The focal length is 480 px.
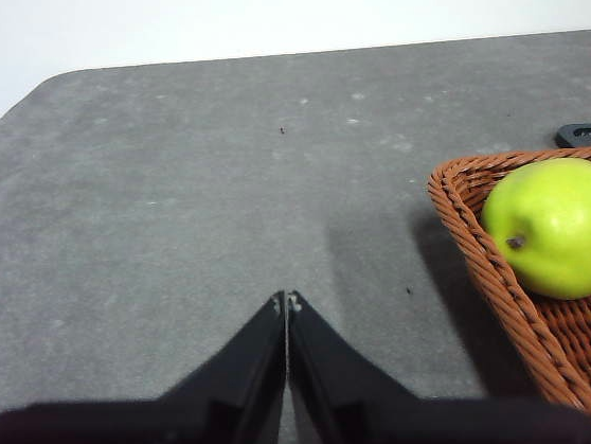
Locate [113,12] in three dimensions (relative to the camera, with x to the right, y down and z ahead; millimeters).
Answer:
(-253, -293, 663)

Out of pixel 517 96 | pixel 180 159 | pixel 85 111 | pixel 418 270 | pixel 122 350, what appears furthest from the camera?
pixel 85 111

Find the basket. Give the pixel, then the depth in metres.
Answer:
(512, 285), 0.207 metres

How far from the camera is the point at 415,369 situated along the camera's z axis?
0.253 meters

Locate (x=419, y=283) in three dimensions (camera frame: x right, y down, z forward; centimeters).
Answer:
(7.8, 3.9, 30.5)

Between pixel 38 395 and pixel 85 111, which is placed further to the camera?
pixel 85 111

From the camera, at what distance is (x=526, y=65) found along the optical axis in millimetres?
618

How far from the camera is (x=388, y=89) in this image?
22.85 inches

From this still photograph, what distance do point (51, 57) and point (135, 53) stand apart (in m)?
0.121

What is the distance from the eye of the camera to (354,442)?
0.062 m

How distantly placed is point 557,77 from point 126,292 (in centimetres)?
54.3

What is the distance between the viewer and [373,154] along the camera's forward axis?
1.470 feet

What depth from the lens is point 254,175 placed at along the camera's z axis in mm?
428

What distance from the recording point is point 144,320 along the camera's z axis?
0.290 metres

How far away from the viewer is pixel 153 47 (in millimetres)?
694

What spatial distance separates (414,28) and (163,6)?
0.362 metres

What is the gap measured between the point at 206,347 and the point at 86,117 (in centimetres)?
40.0

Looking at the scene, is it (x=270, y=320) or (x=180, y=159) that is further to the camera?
(x=180, y=159)
